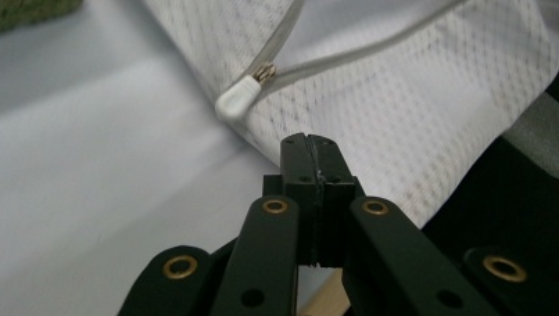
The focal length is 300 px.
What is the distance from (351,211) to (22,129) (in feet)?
0.380

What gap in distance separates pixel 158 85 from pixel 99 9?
5.1cm

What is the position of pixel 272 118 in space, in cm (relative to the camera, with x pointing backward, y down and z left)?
(-10.7, -1.4, 0.3)

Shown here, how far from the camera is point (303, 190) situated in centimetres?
8.1

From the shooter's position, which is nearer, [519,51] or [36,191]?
[36,191]

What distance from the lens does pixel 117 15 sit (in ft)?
0.451

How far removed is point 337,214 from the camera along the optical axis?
3.17 inches

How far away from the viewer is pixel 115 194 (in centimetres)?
10.4

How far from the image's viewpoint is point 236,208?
112 mm

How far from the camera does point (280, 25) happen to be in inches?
4.07

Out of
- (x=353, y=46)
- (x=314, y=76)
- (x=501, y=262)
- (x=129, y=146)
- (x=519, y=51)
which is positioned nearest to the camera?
(x=501, y=262)

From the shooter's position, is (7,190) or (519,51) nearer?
(7,190)

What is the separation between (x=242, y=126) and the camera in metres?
0.107

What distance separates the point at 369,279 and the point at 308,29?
0.131 m

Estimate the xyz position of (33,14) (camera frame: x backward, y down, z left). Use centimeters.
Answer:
(-11.9, -5.8, 9.9)

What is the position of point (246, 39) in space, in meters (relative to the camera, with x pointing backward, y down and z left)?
(-0.104, -0.041, 0.012)

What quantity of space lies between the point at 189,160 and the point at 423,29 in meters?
0.166

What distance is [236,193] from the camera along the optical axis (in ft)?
0.376

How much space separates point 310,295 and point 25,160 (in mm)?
109

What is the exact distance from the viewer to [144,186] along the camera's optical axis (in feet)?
0.352

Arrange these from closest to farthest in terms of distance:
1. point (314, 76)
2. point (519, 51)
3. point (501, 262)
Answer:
point (501, 262), point (314, 76), point (519, 51)

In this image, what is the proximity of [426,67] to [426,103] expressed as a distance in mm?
30
